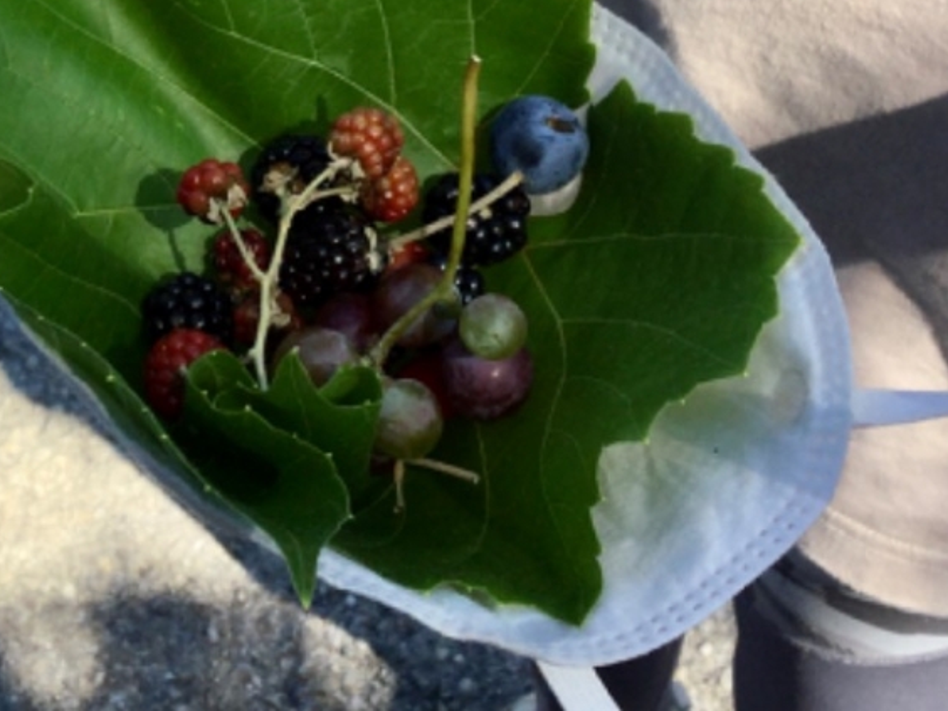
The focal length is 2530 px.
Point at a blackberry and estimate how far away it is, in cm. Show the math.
Location: (481, 227)
Endpoints: (429, 189), (525, 244)
Size in the image = √((525 − 429)² + (244 − 189)²) = 111 px
True size ≈ 1.8 cm
Depth = focal length × true size ÷ size in the image = 2530 × 1.8 ÷ 111 = 41.0 cm
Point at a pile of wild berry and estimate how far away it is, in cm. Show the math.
Location: (368, 268)
Endpoints: (147, 321), (572, 199)
Size in the image = √((572 − 147)² + (321 − 199)²) = 442 px
True size ≈ 7.4 cm
Depth = focal length × true size ÷ size in the image = 2530 × 7.4 ÷ 442 = 42.4 cm
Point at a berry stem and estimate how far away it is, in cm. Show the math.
Location: (456, 221)
Endpoints: (379, 365), (481, 61)
Size in the image = √((481 − 379)² + (365 − 61)²) = 321 px
True size ≈ 5.1 cm
Depth = focal length × true size ÷ size in the image = 2530 × 5.1 ÷ 321 = 40.2 cm
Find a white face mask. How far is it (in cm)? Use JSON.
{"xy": [689, 458], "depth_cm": 40.6}
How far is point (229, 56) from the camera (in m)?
0.43
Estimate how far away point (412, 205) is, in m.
0.44
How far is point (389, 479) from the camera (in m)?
0.41
